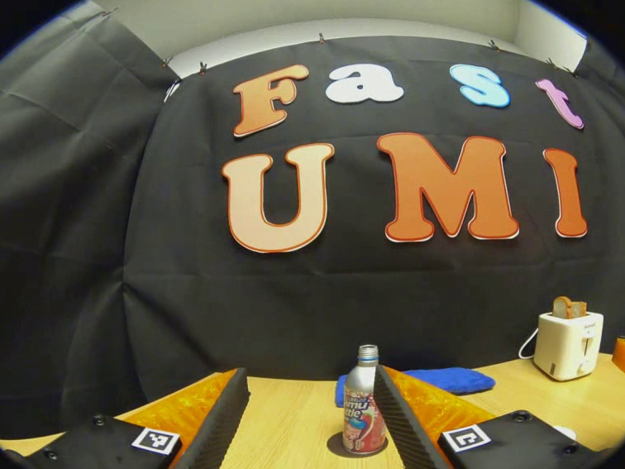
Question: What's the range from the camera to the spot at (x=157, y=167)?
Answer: 72.2 cm, roughly.

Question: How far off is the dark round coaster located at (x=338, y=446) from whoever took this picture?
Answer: Estimated at 27.3 cm.

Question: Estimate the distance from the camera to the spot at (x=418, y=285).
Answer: Around 56.6 cm.

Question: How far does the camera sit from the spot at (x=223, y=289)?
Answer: It's roughly 61.4 cm from the lens.

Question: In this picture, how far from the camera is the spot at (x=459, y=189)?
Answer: It's 56.8 cm away.

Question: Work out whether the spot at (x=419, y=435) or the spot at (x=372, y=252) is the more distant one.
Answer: The farther one is the spot at (x=372, y=252).

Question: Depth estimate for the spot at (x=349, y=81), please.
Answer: The spot at (x=349, y=81) sits about 69.6 cm away.

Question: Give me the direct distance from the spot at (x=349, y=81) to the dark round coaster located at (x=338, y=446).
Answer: That's roughly 99.9 cm.

